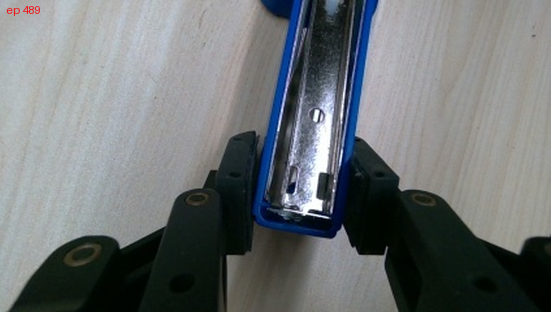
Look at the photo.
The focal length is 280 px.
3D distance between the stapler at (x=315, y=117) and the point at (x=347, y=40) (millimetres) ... 27
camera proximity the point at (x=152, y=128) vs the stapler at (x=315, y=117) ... stapler at (x=315, y=117)
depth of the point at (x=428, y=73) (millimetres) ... 128
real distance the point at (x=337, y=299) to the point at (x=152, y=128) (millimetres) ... 100
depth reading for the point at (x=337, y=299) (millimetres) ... 114
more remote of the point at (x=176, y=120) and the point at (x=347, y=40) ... point at (x=176, y=120)
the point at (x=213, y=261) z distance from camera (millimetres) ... 52
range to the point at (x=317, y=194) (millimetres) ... 84
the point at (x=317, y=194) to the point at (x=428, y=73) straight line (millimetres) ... 87
